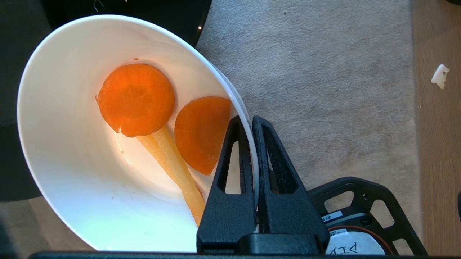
1. How wide does the hand have to open to take the round carrot slice @ (135,98)? I need it in cm.
4.3 centimeters
2. From this vantage point, how far off is the round carrot slice @ (135,98)? I need it in cm.
12.8 centimeters
